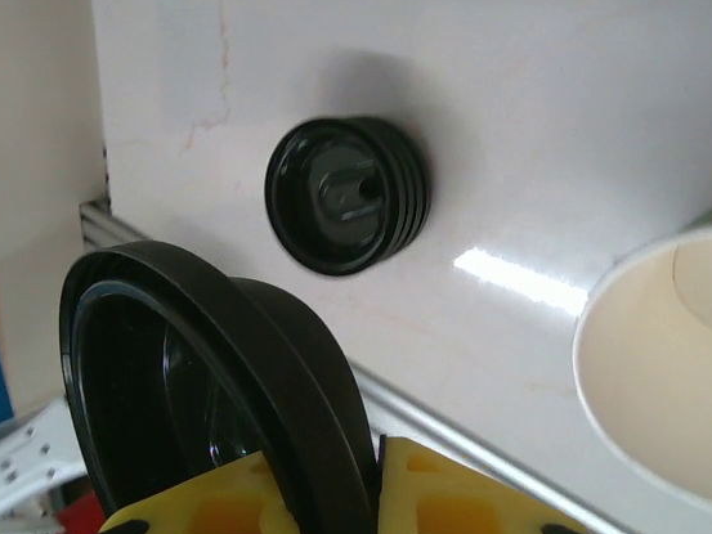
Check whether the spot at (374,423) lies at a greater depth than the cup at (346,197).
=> yes
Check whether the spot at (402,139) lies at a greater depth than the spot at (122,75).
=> no
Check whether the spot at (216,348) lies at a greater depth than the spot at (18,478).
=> no
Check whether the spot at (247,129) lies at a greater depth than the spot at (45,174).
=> no
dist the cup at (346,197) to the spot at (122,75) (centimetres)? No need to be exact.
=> 32 cm
